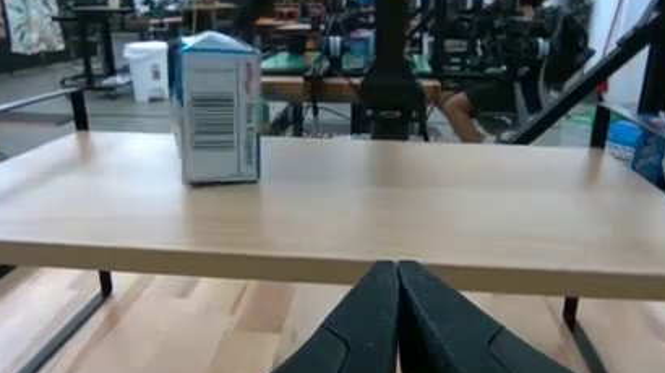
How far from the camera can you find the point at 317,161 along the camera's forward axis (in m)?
0.354

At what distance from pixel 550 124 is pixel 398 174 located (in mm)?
501

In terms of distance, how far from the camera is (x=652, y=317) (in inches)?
16.97

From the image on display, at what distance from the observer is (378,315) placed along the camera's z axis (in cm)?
7.8

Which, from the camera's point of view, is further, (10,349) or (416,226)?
(10,349)

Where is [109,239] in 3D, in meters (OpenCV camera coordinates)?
(-0.099, 0.024, 0.238)

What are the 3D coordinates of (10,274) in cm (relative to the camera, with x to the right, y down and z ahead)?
(-30.9, 8.5, 51.3)

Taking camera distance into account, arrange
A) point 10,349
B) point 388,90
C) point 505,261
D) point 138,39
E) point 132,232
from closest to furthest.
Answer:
point 505,261, point 132,232, point 10,349, point 388,90, point 138,39

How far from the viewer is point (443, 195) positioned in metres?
0.291

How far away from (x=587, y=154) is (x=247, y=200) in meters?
0.251

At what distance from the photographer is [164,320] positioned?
0.438 meters

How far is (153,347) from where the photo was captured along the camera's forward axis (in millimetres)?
403

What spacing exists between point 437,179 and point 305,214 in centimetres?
9.6

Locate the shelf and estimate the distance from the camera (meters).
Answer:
(399, 216), 0.263 meters

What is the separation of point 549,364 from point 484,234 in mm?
185

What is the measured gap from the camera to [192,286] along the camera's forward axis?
489 millimetres

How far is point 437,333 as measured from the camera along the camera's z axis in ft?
0.241

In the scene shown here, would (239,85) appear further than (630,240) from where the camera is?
Yes
